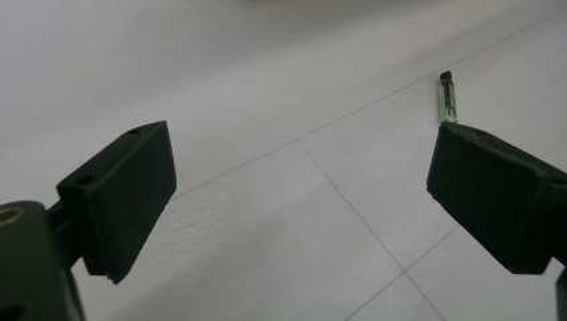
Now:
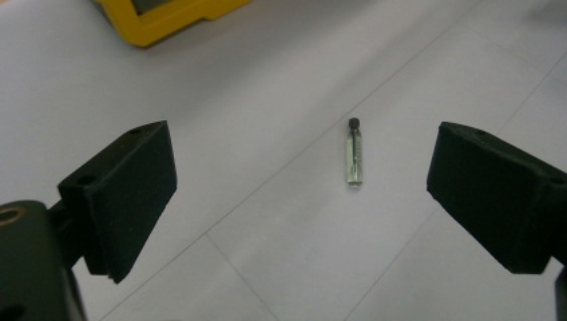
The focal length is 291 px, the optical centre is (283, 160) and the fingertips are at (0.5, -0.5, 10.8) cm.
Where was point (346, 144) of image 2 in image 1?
[437, 92]
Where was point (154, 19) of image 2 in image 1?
out of view
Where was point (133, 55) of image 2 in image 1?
out of view
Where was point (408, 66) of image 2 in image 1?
[495, 45]
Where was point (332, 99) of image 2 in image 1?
[422, 57]
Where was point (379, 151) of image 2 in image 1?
[470, 105]
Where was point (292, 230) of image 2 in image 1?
[383, 154]
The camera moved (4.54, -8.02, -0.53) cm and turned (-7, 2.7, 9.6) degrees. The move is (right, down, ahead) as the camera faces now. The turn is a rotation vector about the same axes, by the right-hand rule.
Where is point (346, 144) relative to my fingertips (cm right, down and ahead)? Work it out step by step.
In image 1: (437, 92)
Lens distortion: small
With the camera's turn undone = (437, 92) rotated by (7, -2.7, -9.6) degrees = (409, 31)
Shift in y = 31 - 144 = -113 px
Pixels from centre = 31 - 160 = -129 px
Depth = (focal length * move down - pixels from centre * move ahead) / shift = (291 * (-8.02) - (-129) * (-0.53)) / (-113) = (-2333.82 - 68.37) / (-113) = -2402.19 / (-113) = 21.3 cm
Right of the camera = (x - centre x) * depth / focal length = (346 - 283) * 21.3 / 291 = 4.6 cm
Down from the camera = (y - centre y) * depth / focal length = (144 - 160) * 21.3 / 291 = -1.2 cm
From the fingertips = (right, down, depth) - fingertips = (4.6, -1.2, 21.3) - (0.5, -0.5, 10.8) = (4.1, -0.7, 10.5) cm
If I closed now, would that point be between the fingertips? no
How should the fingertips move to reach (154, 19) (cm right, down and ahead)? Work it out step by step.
In image 1: out of view, so can't triangulate
Depth by eye: about 23.2 cm
Right of the camera: about -10.4 cm
Down from the camera: about -11.4 cm
From the fingertips = (right, down, depth) - fingertips = (-10.4, -11.4, 23.2) - (0.5, -0.5, 10.8) = (-10.9, -10.9, 12.4) cm
If I closed now, would that point be between the fingertips? no
